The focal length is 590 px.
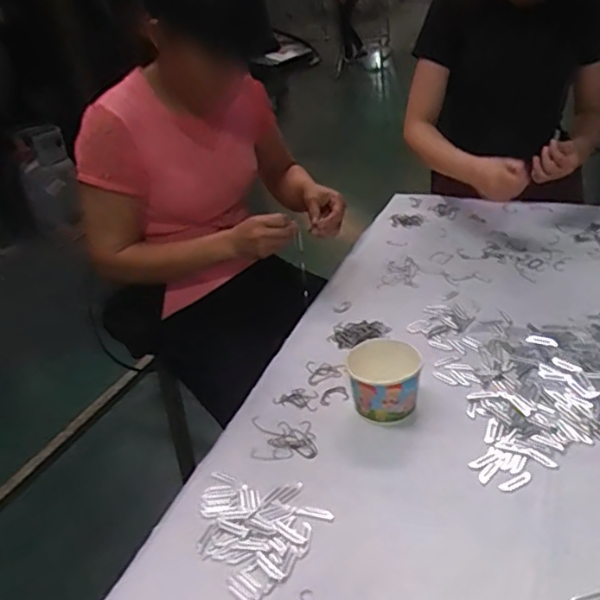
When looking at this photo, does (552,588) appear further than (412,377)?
No

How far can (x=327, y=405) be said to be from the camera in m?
0.783

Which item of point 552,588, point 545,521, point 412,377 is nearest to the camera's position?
point 552,588

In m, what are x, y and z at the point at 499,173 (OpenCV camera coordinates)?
(0.342, -0.217, 1.013)

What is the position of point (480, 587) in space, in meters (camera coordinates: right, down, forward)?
(0.168, 0.269, 0.551)

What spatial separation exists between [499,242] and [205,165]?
0.568 meters

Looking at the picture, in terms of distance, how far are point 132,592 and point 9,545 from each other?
1209 mm

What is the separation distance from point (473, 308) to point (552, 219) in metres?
0.371

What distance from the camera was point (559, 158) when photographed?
1088 mm

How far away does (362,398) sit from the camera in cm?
73.6

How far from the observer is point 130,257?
3.327 feet

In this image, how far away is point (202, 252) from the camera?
1.014 meters

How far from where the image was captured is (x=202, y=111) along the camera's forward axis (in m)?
1.035

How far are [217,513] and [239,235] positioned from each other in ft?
1.564

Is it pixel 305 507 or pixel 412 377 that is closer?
pixel 305 507

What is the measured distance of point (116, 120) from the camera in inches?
37.88

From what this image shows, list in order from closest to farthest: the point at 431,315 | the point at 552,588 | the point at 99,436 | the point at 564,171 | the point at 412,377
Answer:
1. the point at 552,588
2. the point at 412,377
3. the point at 431,315
4. the point at 564,171
5. the point at 99,436

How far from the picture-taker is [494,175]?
1.019m

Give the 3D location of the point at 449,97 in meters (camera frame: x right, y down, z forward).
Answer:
(0.304, -0.413, 1.203)

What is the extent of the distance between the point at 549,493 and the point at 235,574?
34.2 cm

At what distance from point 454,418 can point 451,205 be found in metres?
0.672

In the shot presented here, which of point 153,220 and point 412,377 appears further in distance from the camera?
point 153,220

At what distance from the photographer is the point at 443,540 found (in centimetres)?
60.2
